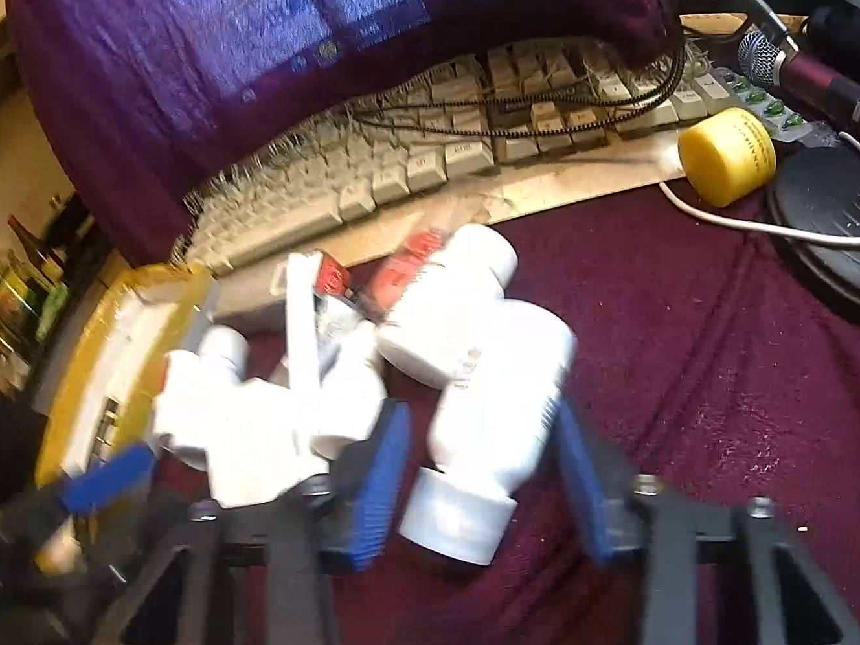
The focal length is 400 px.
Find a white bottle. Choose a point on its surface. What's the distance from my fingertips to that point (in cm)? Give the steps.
Where the fingertips would meet: at (483, 414), depth ≈ 12.9 cm
White bottle: at (490, 428), depth ≈ 10.4 cm
Forward = object depth − fingertip depth = 10.4 − 12.9 = -2.5 cm
Right of the fingertips ≈ 0.2 cm
Down from the fingertips ≈ -0.3 cm
Distance = √(forward² + right² + down²) = √((-2.5)² + 0.2² + (-0.3)²) = 2.5 cm
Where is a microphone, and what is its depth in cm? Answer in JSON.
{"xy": [763, 63], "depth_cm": 17.7}
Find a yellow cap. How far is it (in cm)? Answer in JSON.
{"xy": [727, 156], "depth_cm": 13.5}
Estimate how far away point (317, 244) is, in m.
0.244
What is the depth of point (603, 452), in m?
0.087
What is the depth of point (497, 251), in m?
0.151
